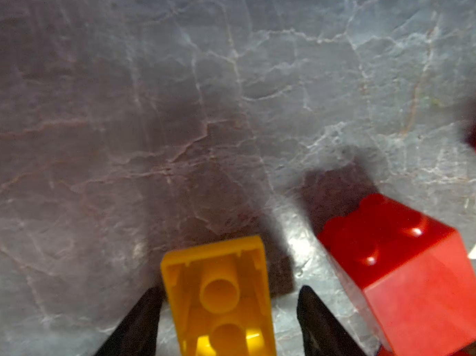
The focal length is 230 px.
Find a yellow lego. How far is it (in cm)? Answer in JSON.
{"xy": [214, 276], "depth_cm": 7.4}
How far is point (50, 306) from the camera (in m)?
0.095
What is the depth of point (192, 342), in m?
0.081
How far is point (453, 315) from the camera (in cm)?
7.2
